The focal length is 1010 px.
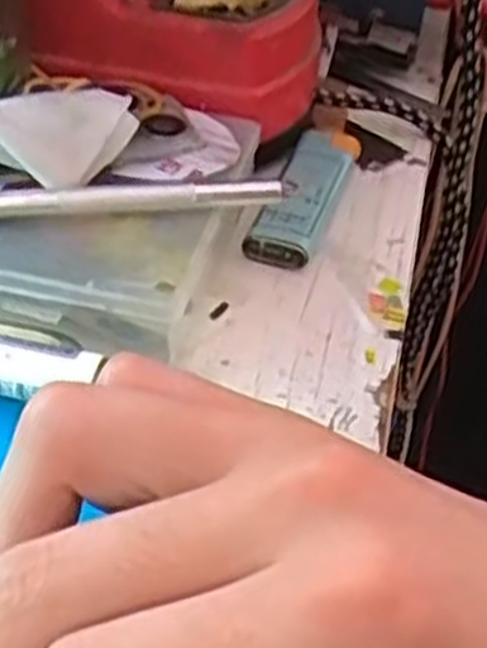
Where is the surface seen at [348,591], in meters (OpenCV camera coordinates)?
(0.017, 0.042, 0.158)

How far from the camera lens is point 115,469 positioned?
19.3 cm

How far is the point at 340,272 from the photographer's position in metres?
0.334

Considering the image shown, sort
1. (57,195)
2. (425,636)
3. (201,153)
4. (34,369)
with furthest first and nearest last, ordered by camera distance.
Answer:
(201,153) > (57,195) > (34,369) > (425,636)

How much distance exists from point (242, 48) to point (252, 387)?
0.125 meters

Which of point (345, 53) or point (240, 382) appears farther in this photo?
point (345, 53)

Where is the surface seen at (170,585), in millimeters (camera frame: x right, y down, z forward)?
(-13, 45, 174)

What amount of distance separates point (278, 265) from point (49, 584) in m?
0.176

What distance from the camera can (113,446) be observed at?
0.192m

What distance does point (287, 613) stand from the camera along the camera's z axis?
160 mm

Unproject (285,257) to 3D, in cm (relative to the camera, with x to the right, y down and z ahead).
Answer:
(1.4, -2.2, 33.2)

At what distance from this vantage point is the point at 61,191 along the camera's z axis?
29.2 centimetres

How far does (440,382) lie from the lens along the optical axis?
0.605 meters

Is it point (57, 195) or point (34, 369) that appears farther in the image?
point (57, 195)

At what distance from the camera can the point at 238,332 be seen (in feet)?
1.007

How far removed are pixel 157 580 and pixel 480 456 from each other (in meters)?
0.725

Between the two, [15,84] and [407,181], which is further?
[407,181]

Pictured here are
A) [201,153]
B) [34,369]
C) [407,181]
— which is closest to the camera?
[34,369]

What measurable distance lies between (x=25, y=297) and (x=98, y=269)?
0.021 meters

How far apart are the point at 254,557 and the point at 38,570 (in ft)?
0.125

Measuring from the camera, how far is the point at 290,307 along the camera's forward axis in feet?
1.050

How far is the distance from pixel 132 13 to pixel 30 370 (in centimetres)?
14.6

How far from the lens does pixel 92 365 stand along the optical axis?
264 millimetres
